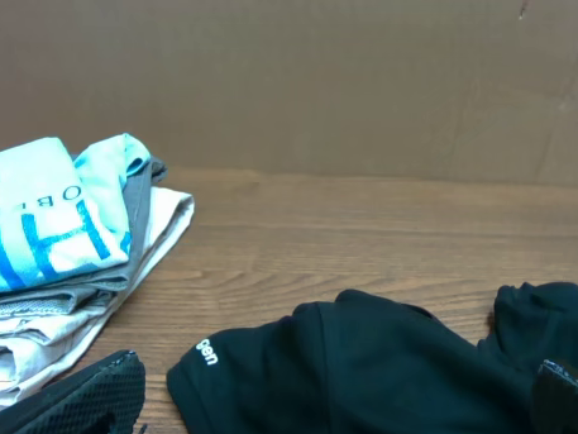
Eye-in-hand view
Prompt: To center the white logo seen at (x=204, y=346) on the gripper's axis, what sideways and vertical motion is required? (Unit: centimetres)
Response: 9.3 cm left; 12.2 cm down

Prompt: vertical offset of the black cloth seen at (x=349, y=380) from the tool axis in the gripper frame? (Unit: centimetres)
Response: 9.1 cm down

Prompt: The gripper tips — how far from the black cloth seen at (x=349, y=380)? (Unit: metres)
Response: 0.125 m

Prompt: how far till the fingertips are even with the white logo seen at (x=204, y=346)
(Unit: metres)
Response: 0.144 m

